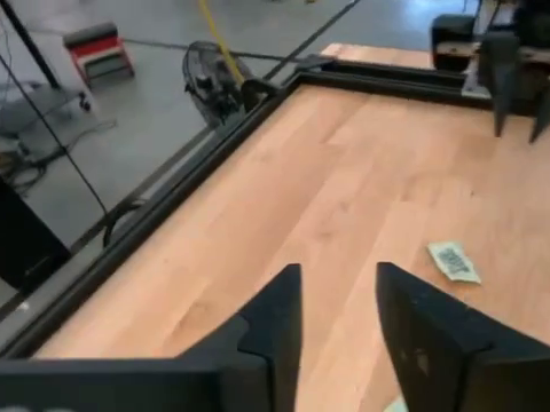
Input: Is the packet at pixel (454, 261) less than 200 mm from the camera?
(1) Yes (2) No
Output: (2) No
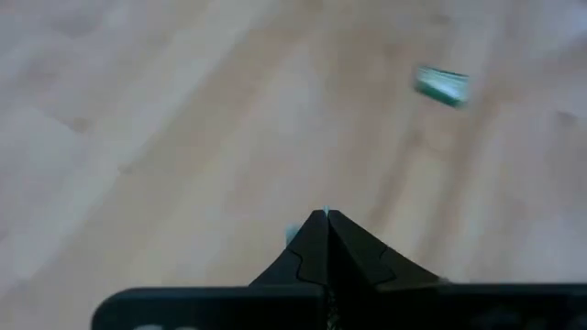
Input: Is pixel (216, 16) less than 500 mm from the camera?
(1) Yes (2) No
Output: (1) Yes
